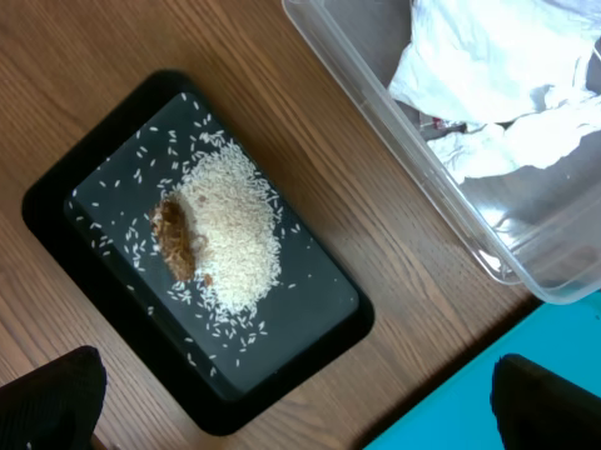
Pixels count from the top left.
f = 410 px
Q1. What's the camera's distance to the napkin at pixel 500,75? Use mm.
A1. Approx. 303 mm.

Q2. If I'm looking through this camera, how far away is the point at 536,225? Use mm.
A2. Approx. 345 mm.

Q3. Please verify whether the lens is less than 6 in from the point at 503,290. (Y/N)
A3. N.

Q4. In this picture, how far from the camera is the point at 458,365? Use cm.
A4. Approx. 36.6 cm.

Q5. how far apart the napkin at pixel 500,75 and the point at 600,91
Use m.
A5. Approx. 0.098 m.

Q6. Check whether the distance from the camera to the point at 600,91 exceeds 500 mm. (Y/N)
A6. N.

